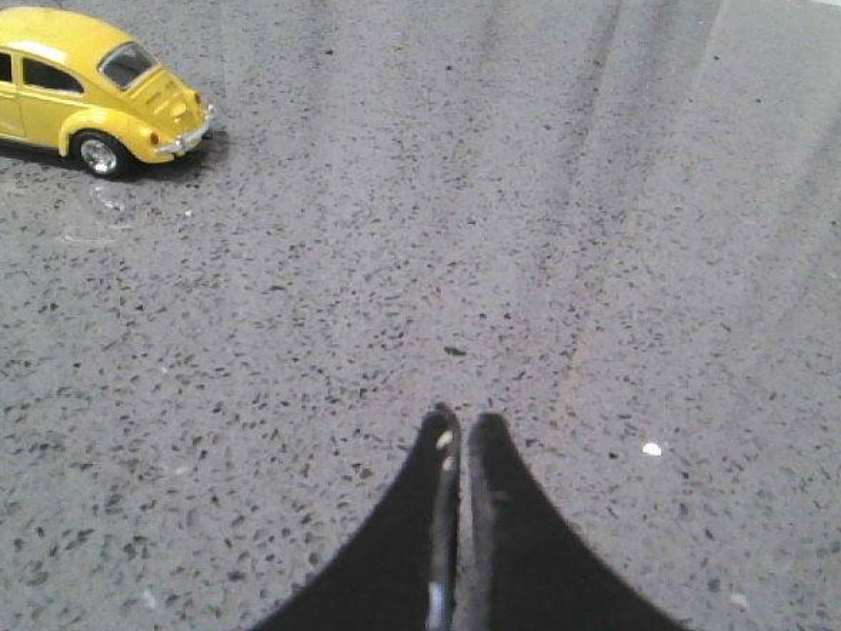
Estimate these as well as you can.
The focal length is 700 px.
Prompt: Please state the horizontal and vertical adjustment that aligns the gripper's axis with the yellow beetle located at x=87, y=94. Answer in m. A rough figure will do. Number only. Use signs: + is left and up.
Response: (0.13, 0.04)

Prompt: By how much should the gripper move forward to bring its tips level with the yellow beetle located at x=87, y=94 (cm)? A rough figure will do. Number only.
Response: 15

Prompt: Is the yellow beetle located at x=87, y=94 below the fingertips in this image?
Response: no

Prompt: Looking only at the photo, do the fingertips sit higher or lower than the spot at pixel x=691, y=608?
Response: higher

